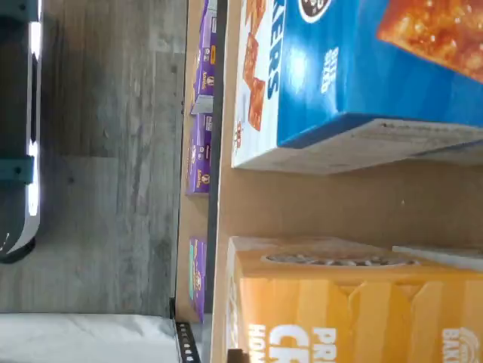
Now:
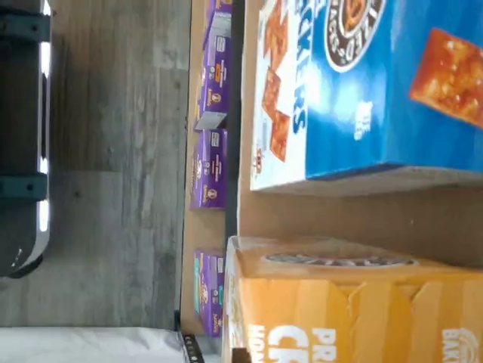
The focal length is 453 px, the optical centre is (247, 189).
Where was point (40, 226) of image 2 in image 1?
[29, 210]
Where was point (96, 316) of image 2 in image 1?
[90, 303]
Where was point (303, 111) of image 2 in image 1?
[276, 73]
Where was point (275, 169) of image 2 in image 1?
[252, 141]
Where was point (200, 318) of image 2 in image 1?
[194, 305]
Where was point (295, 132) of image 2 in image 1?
[269, 97]
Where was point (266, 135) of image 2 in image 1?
[245, 107]
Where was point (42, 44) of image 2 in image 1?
[31, 24]
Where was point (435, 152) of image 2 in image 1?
[406, 101]
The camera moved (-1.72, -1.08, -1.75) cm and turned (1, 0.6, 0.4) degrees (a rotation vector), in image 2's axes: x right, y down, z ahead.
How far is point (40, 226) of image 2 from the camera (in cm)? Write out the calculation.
Match in image 1: (29, 210)
Lens distortion: small
Without the rotation = (29, 210) rotated by (-1, -0.6, -0.4) degrees = (23, 220)
Parallax in x = 23 - 40 = -17 px
Pixels from centre = 23 - 247 = -224 px
Depth = (focal length × move right - pixels from centre × move ahead) / parallax = (453 × (-1.72) - (-224) × (-1.75)) / (-17) = (-779.16 - 392) / (-17) = -1171.16 / (-17) = 68.9 cm
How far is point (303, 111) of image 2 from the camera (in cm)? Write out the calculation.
Match in image 1: (276, 73)
Lens distortion: small
Without the rotation = (276, 73) rotated by (-1, -0.6, -0.4) degrees = (270, 81)
Parallax in x = 270 - 303 = -33 px
Pixels from centre = 270 - 247 = 23 px
Depth = (focal length × move right - pixels from centre × move ahead) / parallax = (453 × (-1.72) - 23 × (-1.75)) / (-33) = (-779.16 - (-40.25)) / (-33) = -738.91 / (-33) = 22.4 cm
